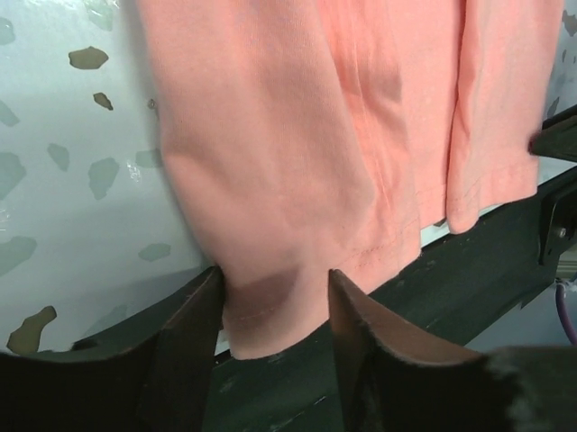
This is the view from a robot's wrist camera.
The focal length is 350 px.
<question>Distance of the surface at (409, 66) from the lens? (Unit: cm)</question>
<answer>17.4 centimeters</answer>
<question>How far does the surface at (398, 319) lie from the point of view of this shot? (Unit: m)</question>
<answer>0.091 meters</answer>
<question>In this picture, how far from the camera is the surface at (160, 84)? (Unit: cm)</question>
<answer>11.1 centimeters</answer>
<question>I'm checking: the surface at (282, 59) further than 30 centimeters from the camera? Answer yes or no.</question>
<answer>No</answer>
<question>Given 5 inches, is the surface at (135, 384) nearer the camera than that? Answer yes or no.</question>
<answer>Yes</answer>
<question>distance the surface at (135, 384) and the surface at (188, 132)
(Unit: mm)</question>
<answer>82 millimeters</answer>
